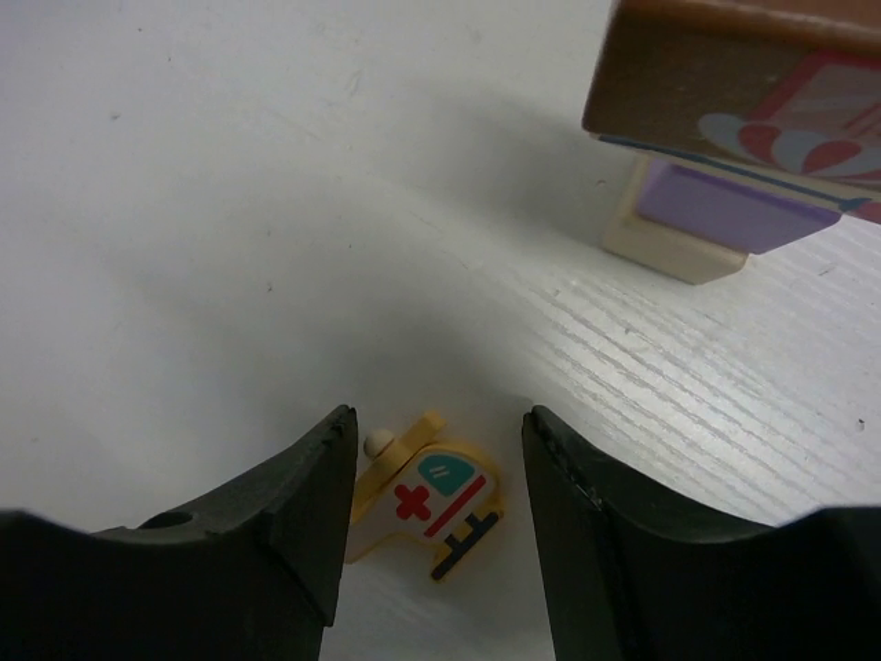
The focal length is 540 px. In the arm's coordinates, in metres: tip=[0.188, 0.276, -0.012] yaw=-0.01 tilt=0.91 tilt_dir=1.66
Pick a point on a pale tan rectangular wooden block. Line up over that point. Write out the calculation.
Pale tan rectangular wooden block: pixel (671, 251)
Going straight down, the gripper lands at: (441, 418)
Gap right in the image ≈ 0.058 m
Gap up in the image ≈ 0.042 m
Image right, in the arm's axes = (cos(yaw), sin(yaw)) = (cos(-0.01), sin(-0.01)) = (1.000, -0.010)
Image up, in the arm's axes = (-sin(yaw), cos(yaw)) = (0.010, 1.000)
Move = gap right · image right + gap up · image up = 0.058 · (1.000, -0.010) + 0.042 · (0.010, 1.000) = (0.058, 0.041) m
Target = tip + move = (0.188, 0.276) + (0.058, 0.041) = (0.246, 0.317) m
Distance to move = √(0.058² + 0.041²) = 0.071 m
Lined up to begin with (within 0.02 m)? 0.071 ≥ 0.02, so no
